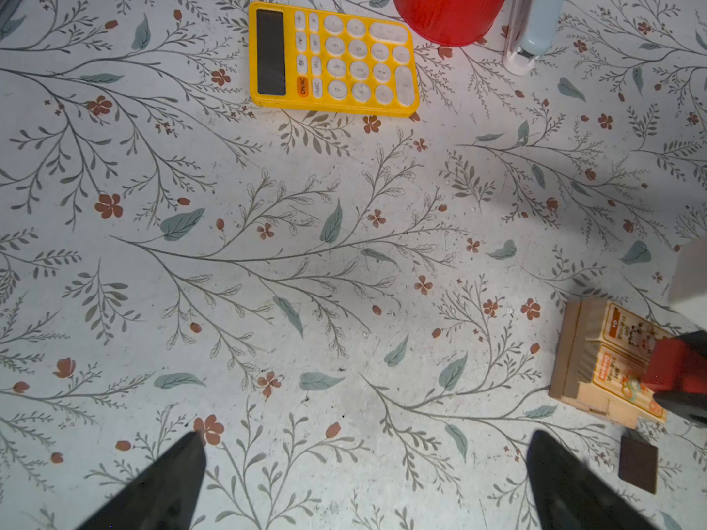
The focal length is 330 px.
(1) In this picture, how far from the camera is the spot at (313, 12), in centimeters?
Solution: That's 27.6 cm.
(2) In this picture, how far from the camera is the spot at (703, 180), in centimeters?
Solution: That's 31.4 cm.
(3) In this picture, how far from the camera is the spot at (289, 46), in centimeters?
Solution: That's 26.5 cm.
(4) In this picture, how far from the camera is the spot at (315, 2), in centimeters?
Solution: That's 29.6 cm.
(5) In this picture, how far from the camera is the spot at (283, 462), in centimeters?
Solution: That's 22.2 cm.
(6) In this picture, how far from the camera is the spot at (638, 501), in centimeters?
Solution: That's 24.5 cm.
